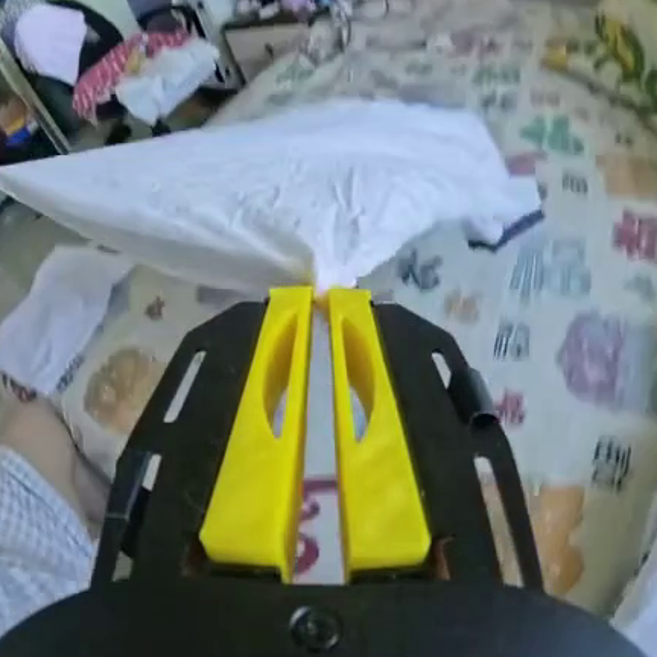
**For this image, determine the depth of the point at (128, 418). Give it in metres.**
about 0.686 metres

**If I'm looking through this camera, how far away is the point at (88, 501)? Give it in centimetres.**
about 71.7 centimetres

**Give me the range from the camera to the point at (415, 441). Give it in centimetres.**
about 7.7 centimetres

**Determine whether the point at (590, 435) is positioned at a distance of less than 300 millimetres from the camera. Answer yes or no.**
no

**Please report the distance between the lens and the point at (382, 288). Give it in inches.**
about 27.6 inches

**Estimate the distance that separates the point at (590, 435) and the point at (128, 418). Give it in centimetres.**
about 72.2 centimetres

